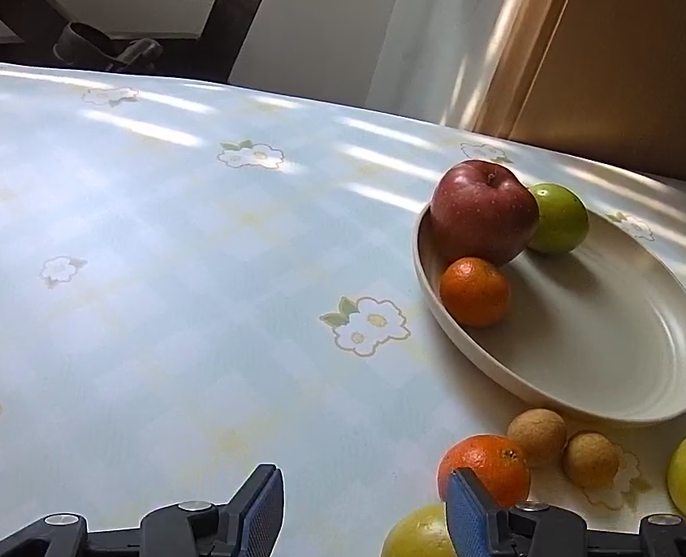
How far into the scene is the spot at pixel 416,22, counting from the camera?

About 91.0 cm.

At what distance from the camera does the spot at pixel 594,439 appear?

About 25.4 cm.

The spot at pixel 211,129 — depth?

About 42.6 cm.

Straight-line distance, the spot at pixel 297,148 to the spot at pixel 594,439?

About 28.3 cm.

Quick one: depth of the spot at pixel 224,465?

About 23.3 cm.

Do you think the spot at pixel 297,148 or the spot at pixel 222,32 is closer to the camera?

The spot at pixel 297,148.

